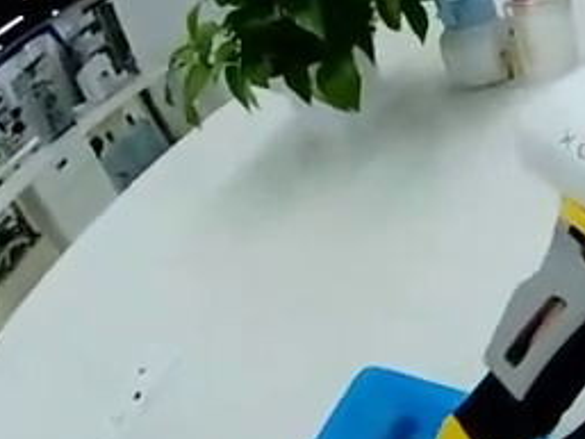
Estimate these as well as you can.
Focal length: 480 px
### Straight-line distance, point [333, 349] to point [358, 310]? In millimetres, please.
About 42 millimetres.

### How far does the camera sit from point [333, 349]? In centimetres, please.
38.4 centimetres, roughly.

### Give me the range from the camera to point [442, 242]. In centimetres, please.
The camera is 41.9 centimetres from point [442, 242].

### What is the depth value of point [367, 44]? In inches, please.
Roughly 22.7 inches from the viewpoint.

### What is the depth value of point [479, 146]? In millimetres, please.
The depth is 515 millimetres.

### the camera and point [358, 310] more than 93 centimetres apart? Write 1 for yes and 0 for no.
0

